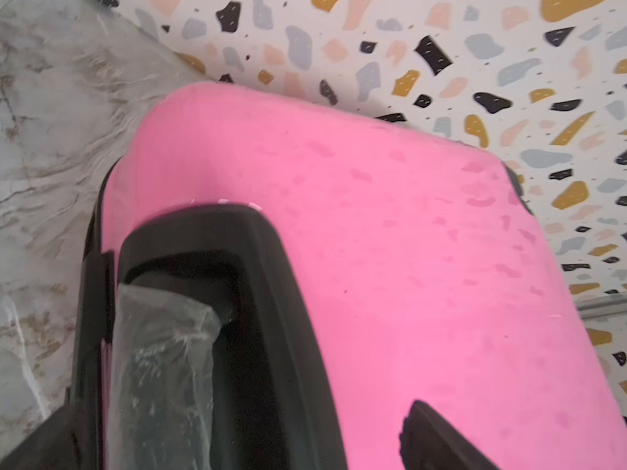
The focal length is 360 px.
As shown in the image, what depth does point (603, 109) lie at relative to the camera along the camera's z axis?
1.721ft

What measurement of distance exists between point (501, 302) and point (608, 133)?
43.7 centimetres

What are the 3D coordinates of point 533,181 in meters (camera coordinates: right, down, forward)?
(0.337, -0.083, 0.641)

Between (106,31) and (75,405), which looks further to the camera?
(106,31)

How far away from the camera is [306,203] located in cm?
18.1

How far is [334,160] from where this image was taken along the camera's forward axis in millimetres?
206

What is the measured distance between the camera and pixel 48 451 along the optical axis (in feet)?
0.227

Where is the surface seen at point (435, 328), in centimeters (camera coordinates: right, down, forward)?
(6.2, 4.6, 21.1)

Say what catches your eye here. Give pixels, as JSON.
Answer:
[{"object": "plastic-wrapped handle", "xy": [160, 383]}]

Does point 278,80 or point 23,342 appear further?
point 278,80

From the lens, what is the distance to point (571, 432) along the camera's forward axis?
0.801 feet

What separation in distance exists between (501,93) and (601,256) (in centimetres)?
44.2

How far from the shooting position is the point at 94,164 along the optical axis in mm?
342

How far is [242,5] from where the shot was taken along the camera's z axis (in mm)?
423

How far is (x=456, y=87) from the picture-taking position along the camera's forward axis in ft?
1.666

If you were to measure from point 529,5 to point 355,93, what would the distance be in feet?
0.662

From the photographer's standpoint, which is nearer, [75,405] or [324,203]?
[75,405]

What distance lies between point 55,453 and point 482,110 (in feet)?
1.904
